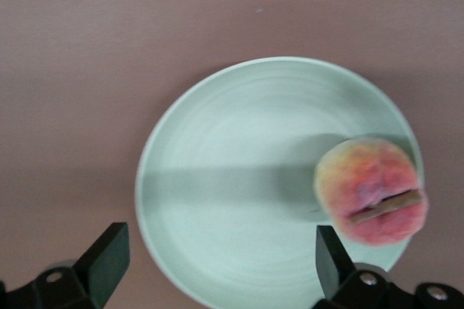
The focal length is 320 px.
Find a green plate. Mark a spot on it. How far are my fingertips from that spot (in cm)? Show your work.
Where the fingertips would meet: at (225, 231), depth ~ 16.4 cm
Green plate: at (228, 163), depth ~ 26.8 cm
Forward = object depth - fingertip depth = 26.8 - 16.4 = 10.4 cm
Right of the fingertips ~ -0.4 cm
Down from the fingertips ~ -1.9 cm
Distance = sqrt(forward**2 + right**2 + down**2) = sqrt(10.4**2 + (-0.4)**2 + (-1.9)**2) = 10.6 cm
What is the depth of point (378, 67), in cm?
26.0
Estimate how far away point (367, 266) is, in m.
0.28
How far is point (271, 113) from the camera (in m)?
0.26
